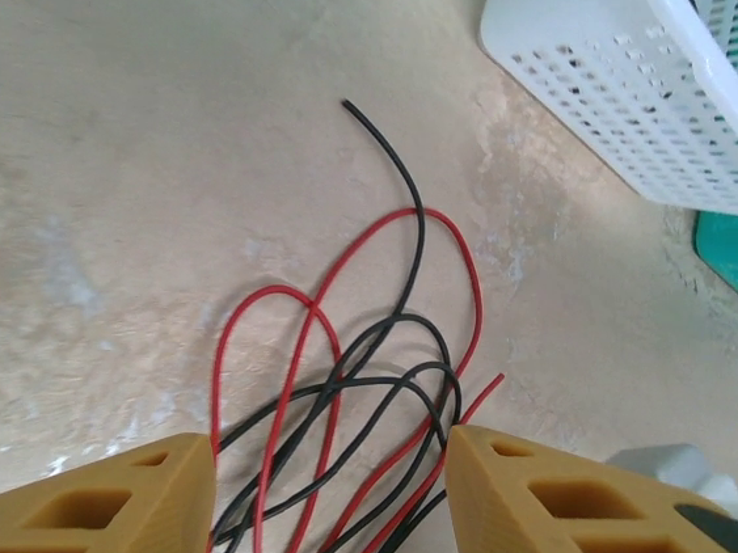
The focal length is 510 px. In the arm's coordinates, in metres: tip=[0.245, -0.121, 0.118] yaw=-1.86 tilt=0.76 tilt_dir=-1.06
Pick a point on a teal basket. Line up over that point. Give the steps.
Teal basket: at (721, 232)
Where the gripper would land: (161, 375)
Gap right in the image ≈ 0.399 m
Gap up in the image ≈ 0.077 m
Image right, in the arm's axes = (cos(yaw), sin(yaw)) = (cos(-1.86), sin(-1.86)) = (-0.285, -0.958)
Image up, in the arm's axes = (-sin(yaw), cos(yaw)) = (0.958, -0.285)
Move = gap right × image right + gap up × image up = 0.399 × (-0.285, -0.958) + 0.077 × (0.958, -0.285) = (-0.040, -0.404) m
Target = tip + move = (0.245, -0.121) + (-0.040, -0.404) = (0.205, -0.525) m
Distance to move = √((-0.040)² + (-0.404)²) = 0.406 m
Lined up to begin with (within 0.02 m)? 0.406 ≥ 0.02, so no
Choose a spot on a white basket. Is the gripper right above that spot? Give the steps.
White basket: at (602, 33)
Where the gripper would land: (161, 375)
Gap right in the image ≈ 0.152 m
Gap up in the image ≈ 0.136 m
Image right, in the arm's axes = (cos(yaw), sin(yaw)) = (cos(-1.86), sin(-1.86)) = (-0.285, -0.958)
Image up, in the arm's axes = (-sin(yaw), cos(yaw)) = (0.958, -0.285)
Move = gap right × image right + gap up × image up = 0.152 × (-0.285, -0.958) + 0.136 × (0.958, -0.285) = (0.087, -0.184) m
Target = tip + move = (0.245, -0.121) + (0.087, -0.184) = (0.332, -0.305) m
Distance to move = √(0.087² + (-0.184)²) = 0.204 m
Lined up (within 0.02 m)? 0.204 ≥ 0.02, so no
